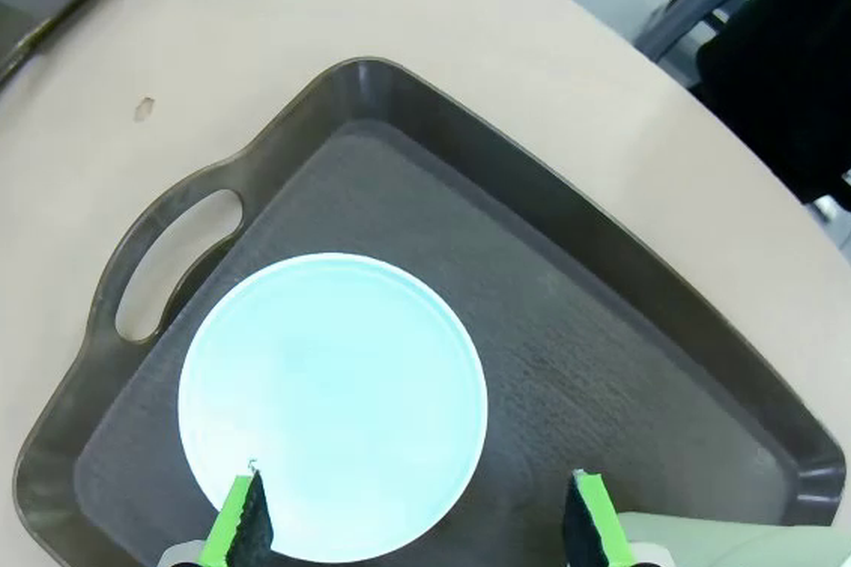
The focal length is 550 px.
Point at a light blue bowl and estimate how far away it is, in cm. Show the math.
Location: (331, 379)
Edges: (209, 313), (458, 498)
Size in pixels = √((458 − 209)² + (498 − 313)²) = 310 px
Actual size ≈ 11.3 cm
Depth = focal length × actual size ÷ size in pixels = 550 × 11.3 ÷ 310 = 20.0 cm
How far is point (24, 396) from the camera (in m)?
0.230
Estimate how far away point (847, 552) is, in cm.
10.3
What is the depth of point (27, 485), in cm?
20.4
